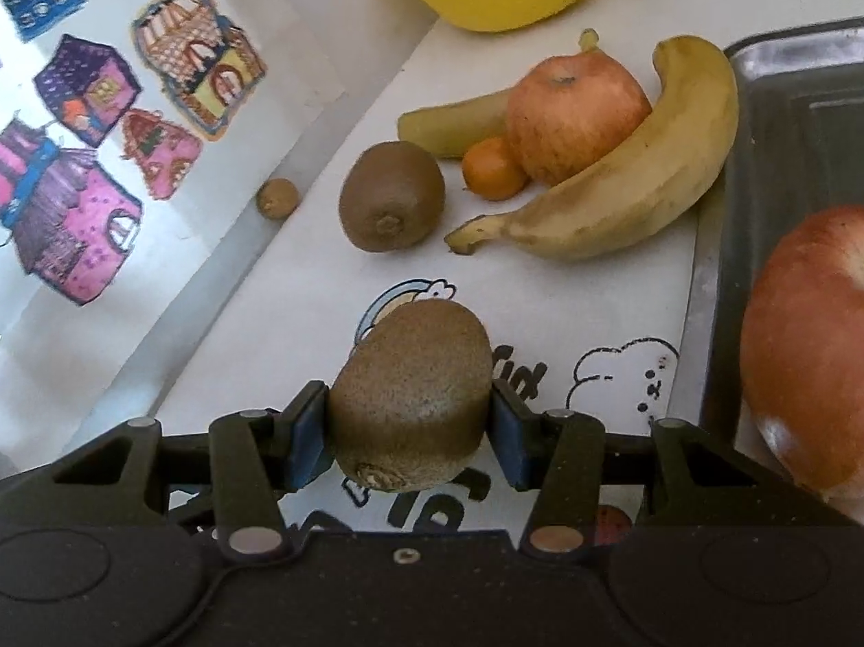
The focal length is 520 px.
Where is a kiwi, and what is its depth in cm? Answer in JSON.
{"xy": [406, 407], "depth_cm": 11.9}
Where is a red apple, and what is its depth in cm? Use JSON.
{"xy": [845, 333], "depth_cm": 7.5}
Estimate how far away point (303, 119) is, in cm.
37.8
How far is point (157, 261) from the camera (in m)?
0.291
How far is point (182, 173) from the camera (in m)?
0.300
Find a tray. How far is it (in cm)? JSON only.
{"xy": [807, 150], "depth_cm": 16.5}
